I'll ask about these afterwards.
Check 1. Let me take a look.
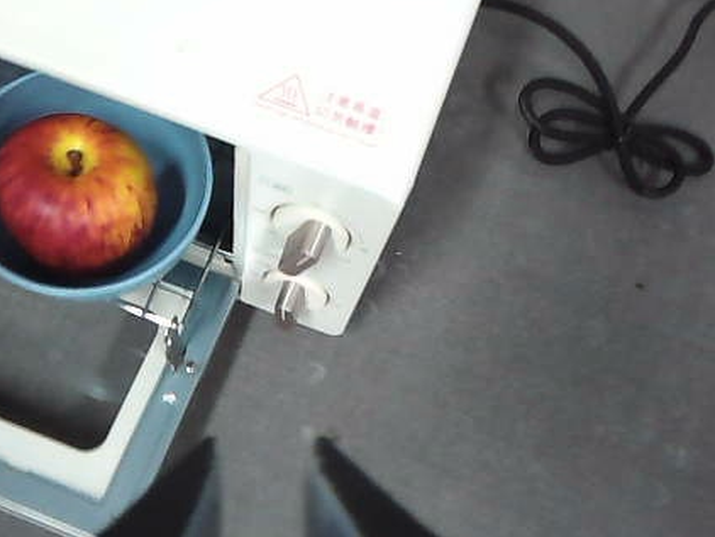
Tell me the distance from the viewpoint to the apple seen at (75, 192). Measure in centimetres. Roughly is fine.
33 centimetres.
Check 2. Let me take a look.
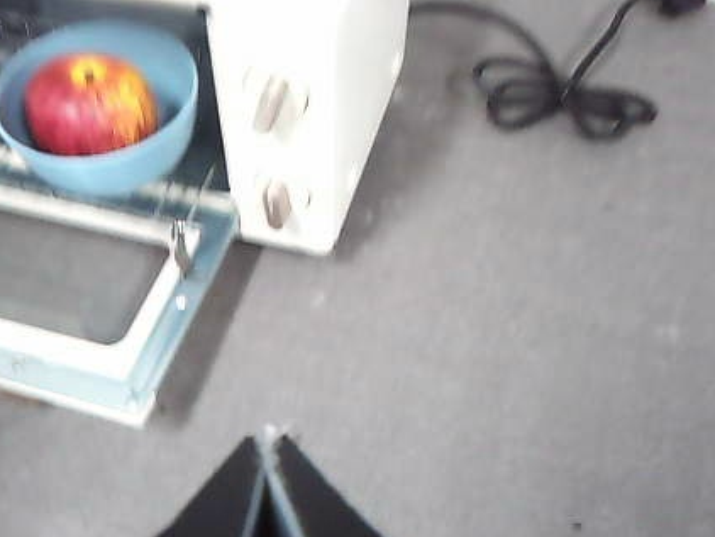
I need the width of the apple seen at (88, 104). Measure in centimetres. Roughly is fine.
7 centimetres.
